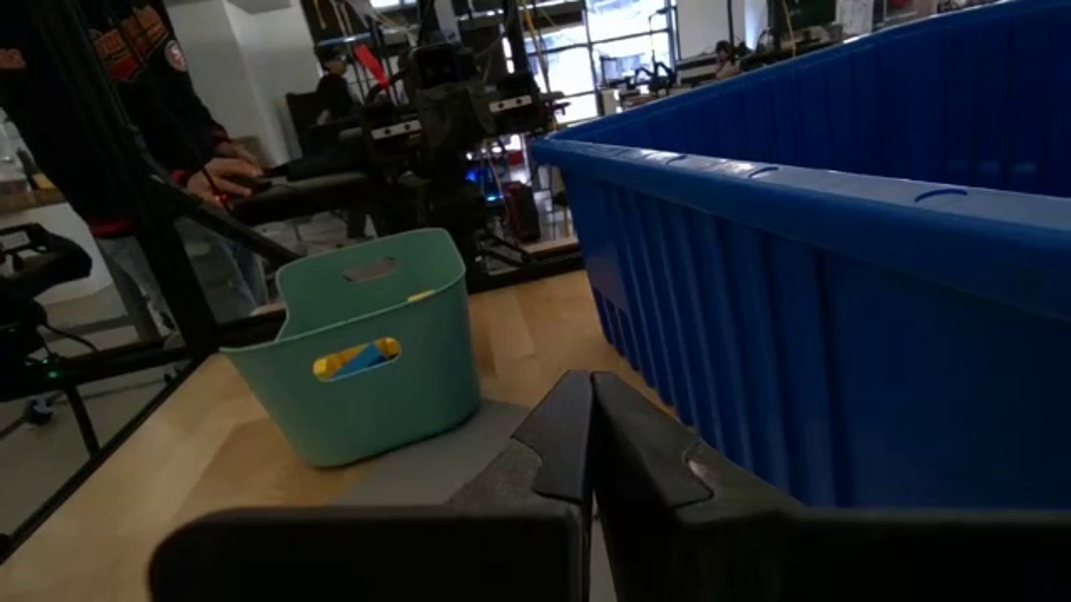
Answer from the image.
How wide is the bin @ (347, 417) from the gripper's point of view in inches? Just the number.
6.3

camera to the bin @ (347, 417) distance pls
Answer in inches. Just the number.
15.7

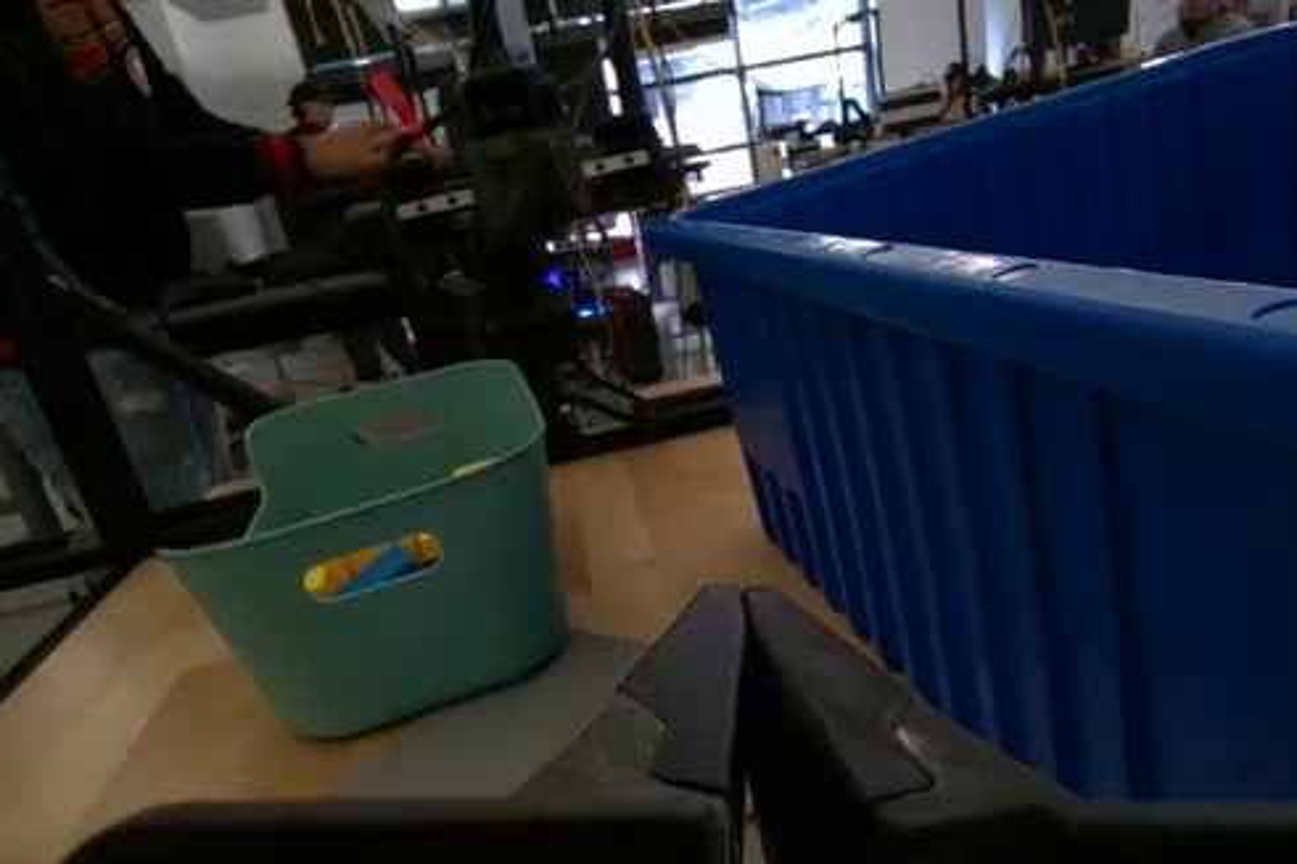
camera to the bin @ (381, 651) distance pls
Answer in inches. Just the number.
15.8

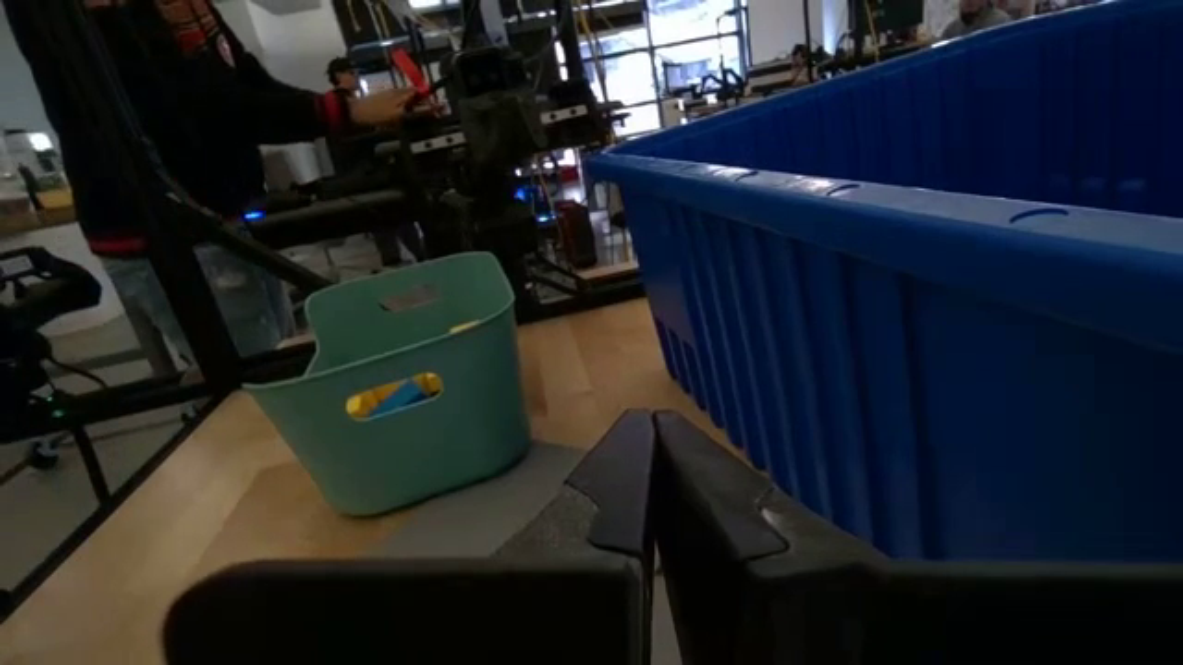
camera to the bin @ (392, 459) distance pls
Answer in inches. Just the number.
15.8

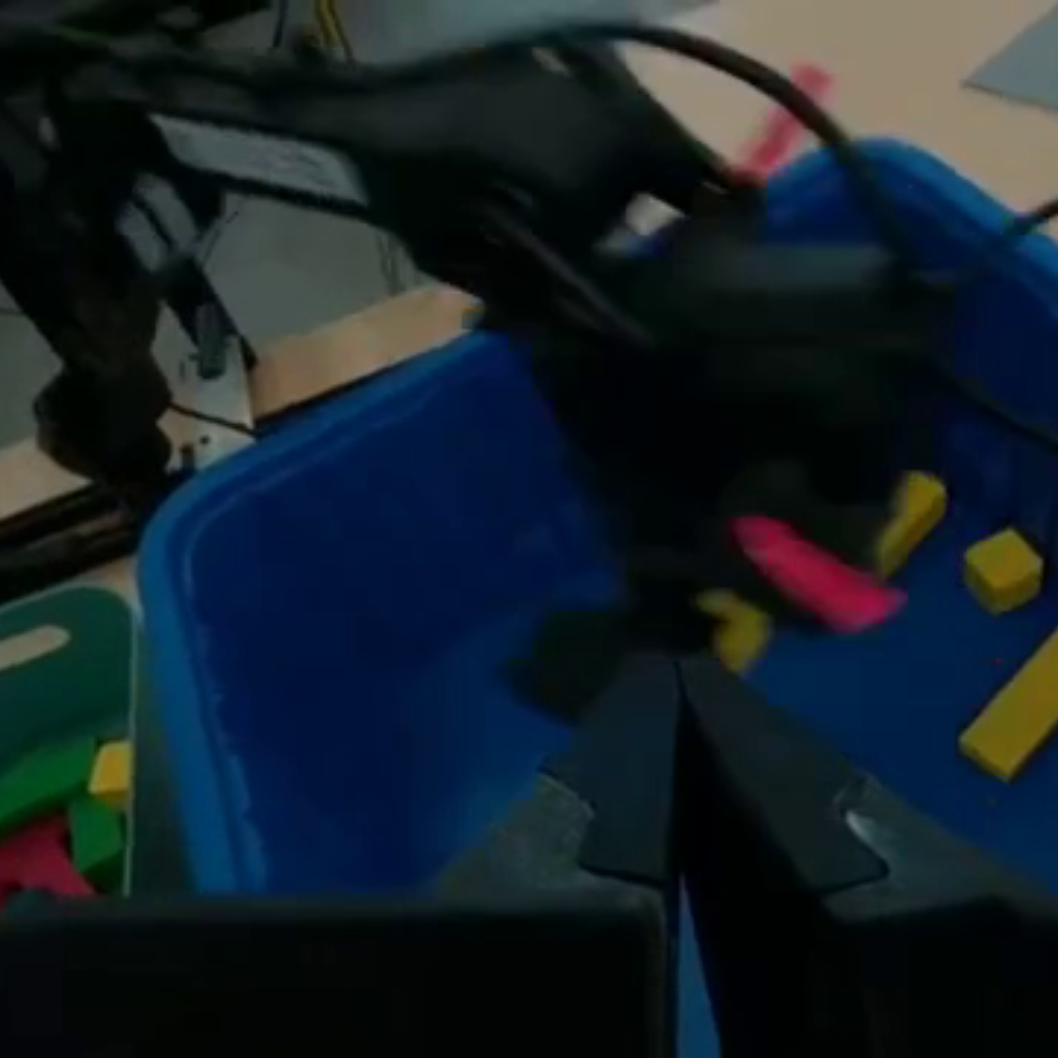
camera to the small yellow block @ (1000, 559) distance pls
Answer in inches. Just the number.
20.8

